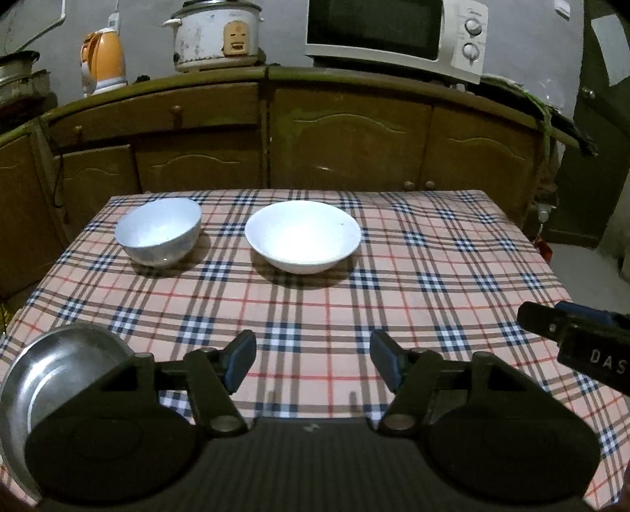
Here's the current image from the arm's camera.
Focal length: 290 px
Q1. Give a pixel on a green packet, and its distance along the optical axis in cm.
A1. Not in view.

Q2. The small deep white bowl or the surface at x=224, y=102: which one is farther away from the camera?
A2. The surface at x=224, y=102.

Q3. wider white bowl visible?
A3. Yes.

